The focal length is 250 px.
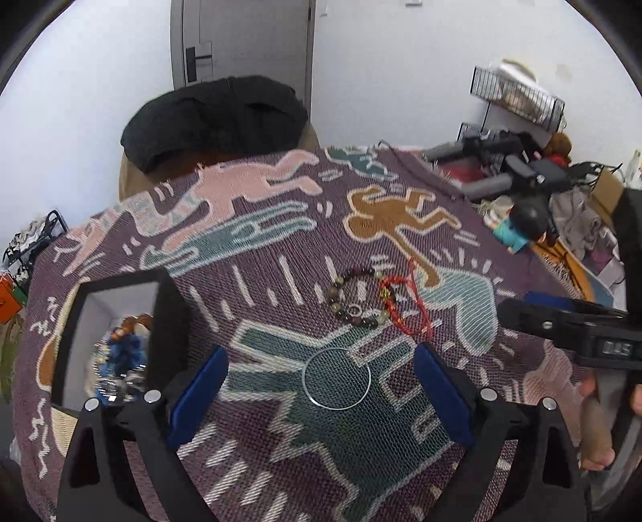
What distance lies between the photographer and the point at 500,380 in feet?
0.537

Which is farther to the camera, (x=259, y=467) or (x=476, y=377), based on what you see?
(x=476, y=377)

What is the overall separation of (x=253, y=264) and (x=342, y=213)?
0.435 feet

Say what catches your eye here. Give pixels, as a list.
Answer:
- thin silver bangle (337, 378)

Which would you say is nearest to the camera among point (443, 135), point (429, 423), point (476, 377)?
point (429, 423)

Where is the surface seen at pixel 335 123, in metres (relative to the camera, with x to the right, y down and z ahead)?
(0.087, -0.922, 1.302)

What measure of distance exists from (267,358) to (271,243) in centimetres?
13.1

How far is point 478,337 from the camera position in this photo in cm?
19.6

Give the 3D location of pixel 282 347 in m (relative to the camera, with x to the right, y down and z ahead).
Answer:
(-0.031, 0.057, 0.187)

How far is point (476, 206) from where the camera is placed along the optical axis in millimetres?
351

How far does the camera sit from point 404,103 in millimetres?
824

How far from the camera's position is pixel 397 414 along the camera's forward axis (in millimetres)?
154

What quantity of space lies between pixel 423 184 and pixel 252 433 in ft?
1.410

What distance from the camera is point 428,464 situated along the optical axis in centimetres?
12.4

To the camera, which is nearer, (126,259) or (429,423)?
(429,423)

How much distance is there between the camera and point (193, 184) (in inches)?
12.90

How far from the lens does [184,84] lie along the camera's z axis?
0.929 m

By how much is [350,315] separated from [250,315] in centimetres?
8.5
